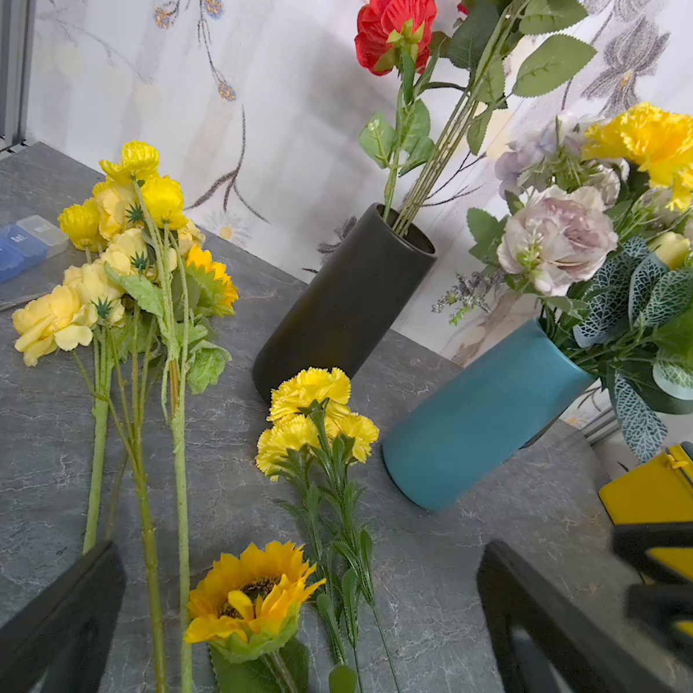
If the yellow carnation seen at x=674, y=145 slides left in the image, does the sideways gap between it and the sunflower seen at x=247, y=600 get smaller? Answer: Yes.
Which half of the photo should I crop off to remove the yellow carnation, right or left? Answer: Right.
Moving the teal vase which way, left or right, would make it less off-centre in the picture? Answer: Left.
With sorted(objs, key=lambda o: o.x), would the teal vase appear before or after a detection at the image's centre column? Answer: After.
Which of the sunflower or the teal vase could the wrist camera touch with a shorter straight move? Answer: The sunflower.
